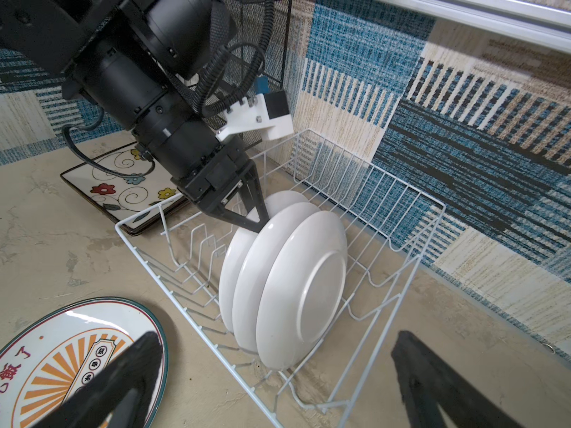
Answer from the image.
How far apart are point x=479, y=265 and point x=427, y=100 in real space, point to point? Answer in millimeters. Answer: 309
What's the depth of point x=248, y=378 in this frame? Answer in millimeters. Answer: 324
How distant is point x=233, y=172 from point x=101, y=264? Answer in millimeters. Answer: 329
